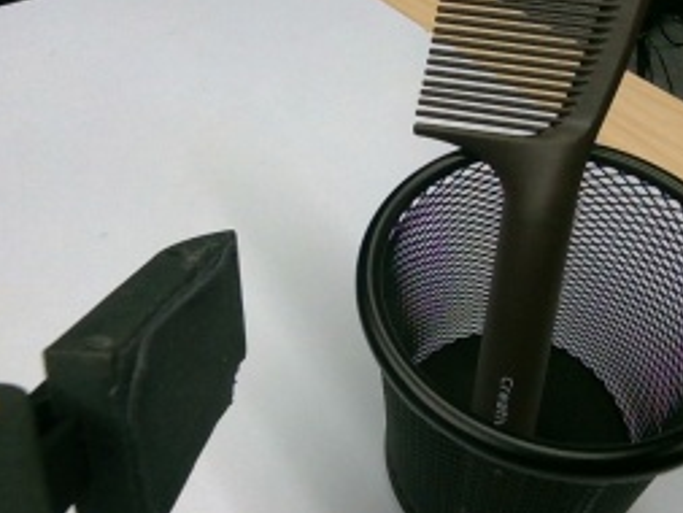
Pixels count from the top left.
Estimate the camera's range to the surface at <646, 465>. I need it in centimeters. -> 9.8 centimeters.
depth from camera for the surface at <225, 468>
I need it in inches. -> 8.1 inches.
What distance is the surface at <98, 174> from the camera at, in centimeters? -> 30.9 centimeters.
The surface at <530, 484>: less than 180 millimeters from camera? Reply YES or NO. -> YES.
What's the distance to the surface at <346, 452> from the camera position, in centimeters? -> 20.4 centimeters.
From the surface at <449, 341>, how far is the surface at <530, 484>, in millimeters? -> 102 millimeters.
